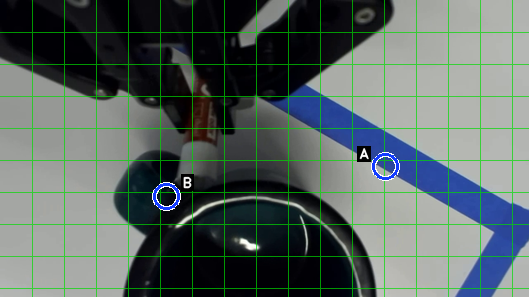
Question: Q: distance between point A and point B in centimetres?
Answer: 15.4cm.

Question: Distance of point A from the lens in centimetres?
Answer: 21.9cm.

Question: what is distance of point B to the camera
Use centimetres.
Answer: 14.8cm.

